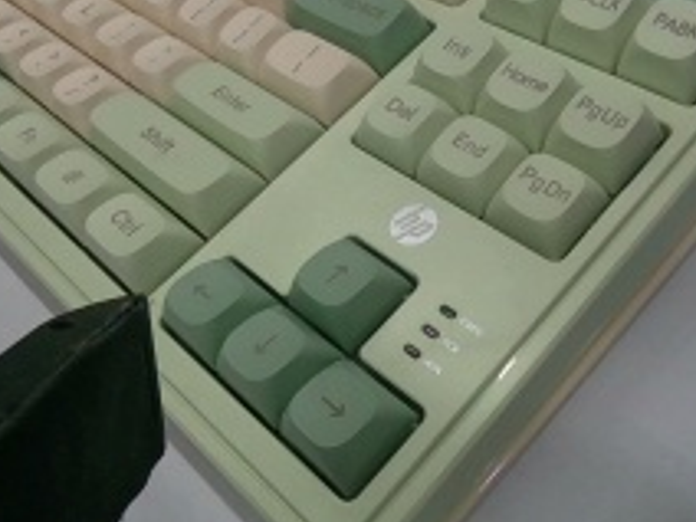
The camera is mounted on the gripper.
Do you think pixel (54,231) or pixel (77,487) is closer to the camera?
=> pixel (77,487)
Do you think the green arrow keys at (290,343) or pixel (87,93) is closer to the camera?
=> the green arrow keys at (290,343)
Are the camera and pixel (224,494) separated by more than 340 mm?
=> no
Depth reading at pixel (435,346)? Roughly is fine.
=> 128 mm
For the log: distance between the green arrow keys at (290,343) and pixel (54,231)? Roughly is fine.
=> 71 mm
How far back from the lens is pixel (674,398)? Roughly is fine.
=> 133 mm
Report the point-to-point distance between pixel (674,398) and pixel (87,93). Roughly is fine.
=> 156 mm
